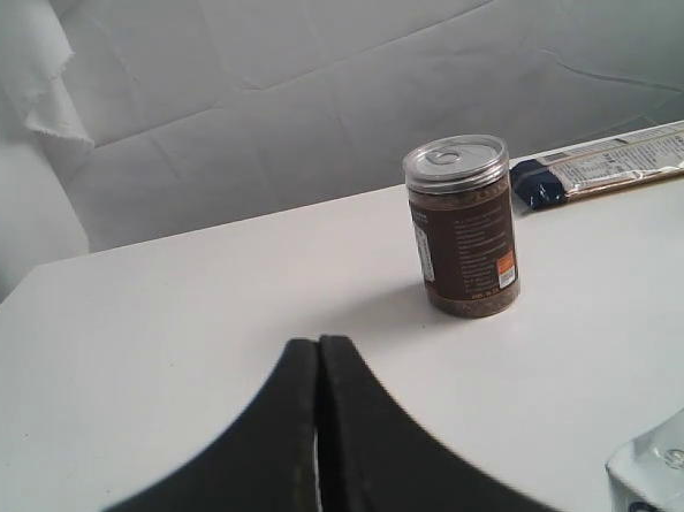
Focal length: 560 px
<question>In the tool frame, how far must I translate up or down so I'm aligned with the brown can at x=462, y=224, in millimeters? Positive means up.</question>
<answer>-45</answer>
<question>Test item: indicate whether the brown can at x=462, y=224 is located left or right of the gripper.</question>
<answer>right</answer>
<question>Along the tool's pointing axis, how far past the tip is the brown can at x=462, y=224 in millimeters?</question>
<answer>259</answer>
